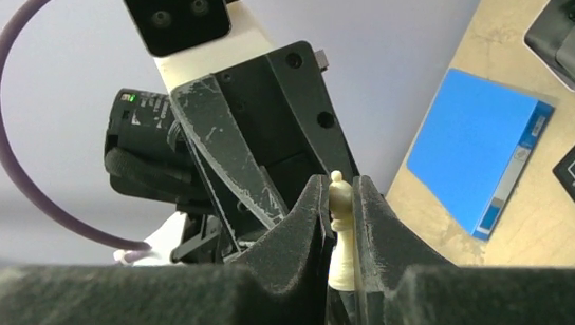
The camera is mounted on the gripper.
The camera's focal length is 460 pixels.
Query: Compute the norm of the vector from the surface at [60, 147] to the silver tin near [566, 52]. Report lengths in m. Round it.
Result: 0.64
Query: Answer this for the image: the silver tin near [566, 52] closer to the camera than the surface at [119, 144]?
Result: No.
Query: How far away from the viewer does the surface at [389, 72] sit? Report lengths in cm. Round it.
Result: 67
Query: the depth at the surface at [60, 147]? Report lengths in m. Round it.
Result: 0.67
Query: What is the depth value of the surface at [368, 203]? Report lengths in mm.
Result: 113
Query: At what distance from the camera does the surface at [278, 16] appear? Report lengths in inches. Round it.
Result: 24
